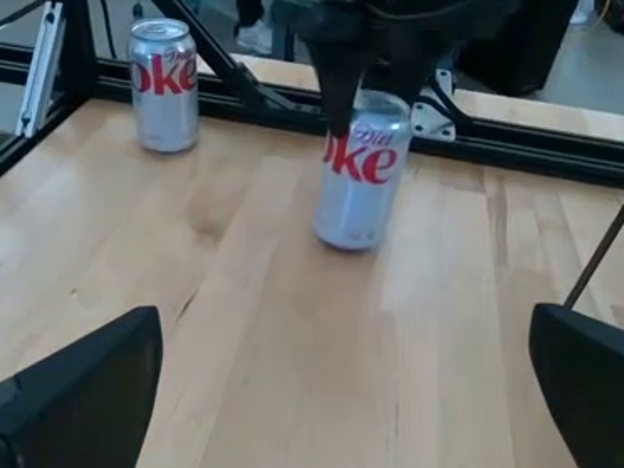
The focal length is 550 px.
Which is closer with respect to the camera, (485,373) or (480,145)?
(485,373)

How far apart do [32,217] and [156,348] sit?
43.1 cm

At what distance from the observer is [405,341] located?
406 millimetres

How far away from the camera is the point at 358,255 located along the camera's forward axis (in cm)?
47.5

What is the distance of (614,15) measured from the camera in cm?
360.9

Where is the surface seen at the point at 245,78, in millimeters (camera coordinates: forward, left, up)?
(607, 74, 174)

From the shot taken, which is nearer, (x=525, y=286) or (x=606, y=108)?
(x=525, y=286)

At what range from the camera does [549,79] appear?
293.2cm

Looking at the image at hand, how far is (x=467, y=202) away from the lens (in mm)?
555

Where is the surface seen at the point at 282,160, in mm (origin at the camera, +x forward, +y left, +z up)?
(581, 32, 79)

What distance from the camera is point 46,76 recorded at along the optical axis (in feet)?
1.913

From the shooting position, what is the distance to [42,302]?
0.397 metres

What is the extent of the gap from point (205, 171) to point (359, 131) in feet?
0.664

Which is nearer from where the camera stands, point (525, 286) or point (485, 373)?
point (485, 373)

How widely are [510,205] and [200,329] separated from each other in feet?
1.116

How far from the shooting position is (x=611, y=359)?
3.32 inches

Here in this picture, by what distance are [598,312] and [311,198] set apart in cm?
26.8
